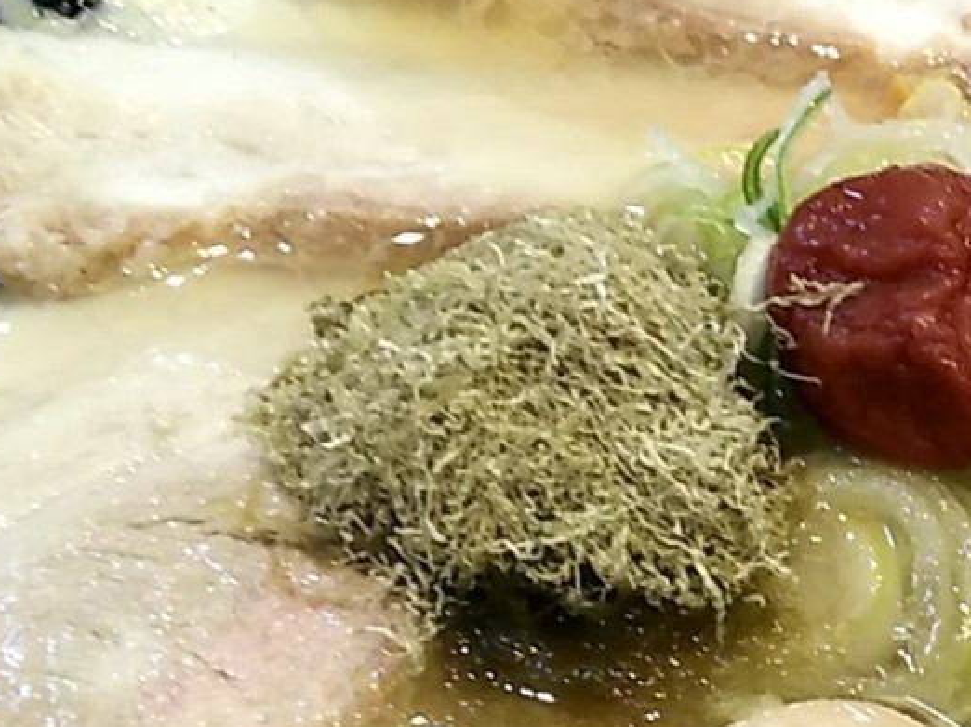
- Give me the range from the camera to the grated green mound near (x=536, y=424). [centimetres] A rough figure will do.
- 21 cm
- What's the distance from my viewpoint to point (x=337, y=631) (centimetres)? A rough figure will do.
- 22 cm
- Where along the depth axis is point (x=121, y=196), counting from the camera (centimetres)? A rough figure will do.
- 24 cm
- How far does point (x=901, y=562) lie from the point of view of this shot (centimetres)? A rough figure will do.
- 22 cm
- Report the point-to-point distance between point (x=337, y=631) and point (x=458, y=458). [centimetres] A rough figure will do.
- 2 cm
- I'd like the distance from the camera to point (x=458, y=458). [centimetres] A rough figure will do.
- 21 cm
